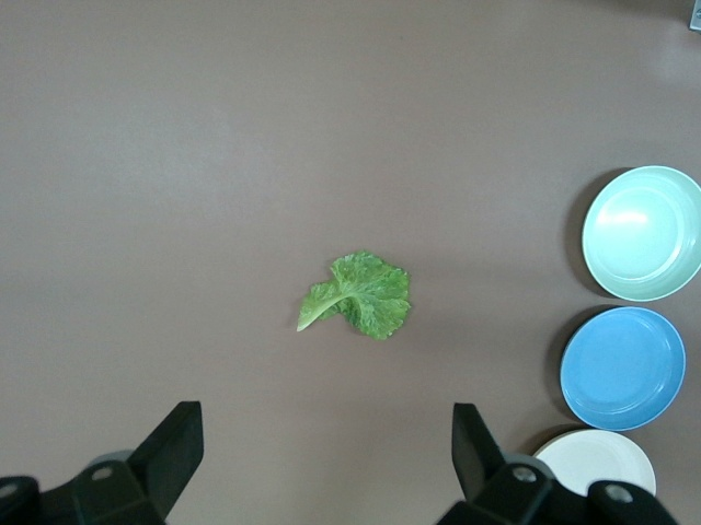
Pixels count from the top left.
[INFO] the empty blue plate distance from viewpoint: 0.66 m
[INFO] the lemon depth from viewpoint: no lemon visible
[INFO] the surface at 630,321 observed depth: 0.65 m
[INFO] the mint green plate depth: 0.64 m
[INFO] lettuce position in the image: 360,294
